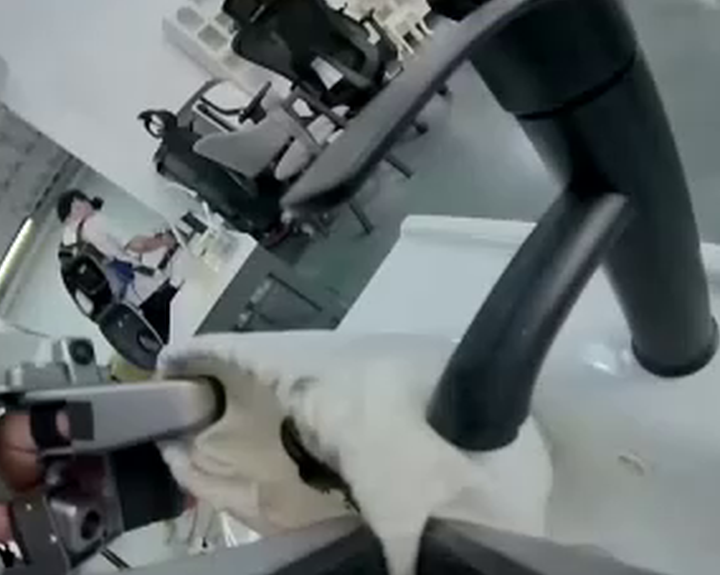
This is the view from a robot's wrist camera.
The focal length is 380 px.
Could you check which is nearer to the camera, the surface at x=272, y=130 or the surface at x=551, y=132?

surface at x=551, y=132

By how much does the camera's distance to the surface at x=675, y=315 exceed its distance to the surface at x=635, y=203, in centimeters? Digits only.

2.8

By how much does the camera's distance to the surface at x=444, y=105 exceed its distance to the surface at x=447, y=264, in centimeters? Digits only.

167.1

